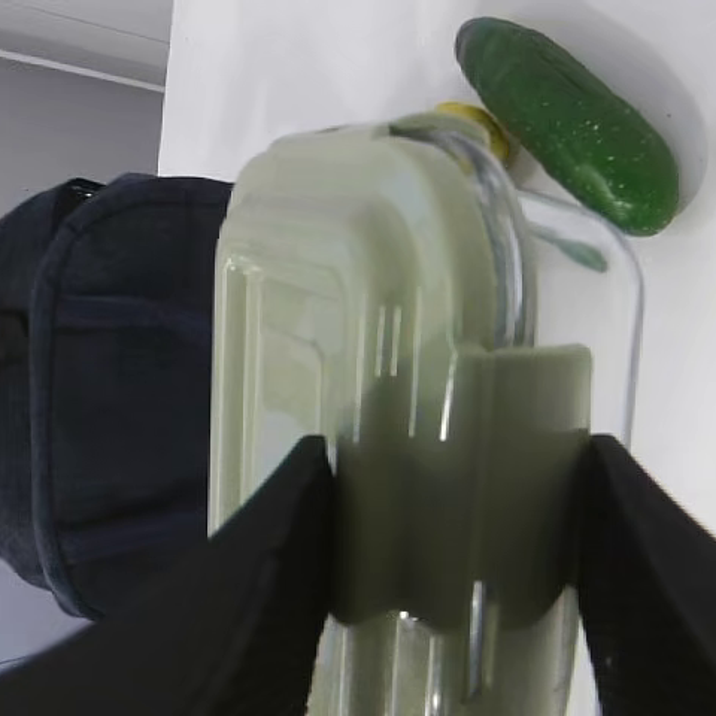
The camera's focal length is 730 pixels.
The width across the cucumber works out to 0.04 m.
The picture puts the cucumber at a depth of 0.31 m.
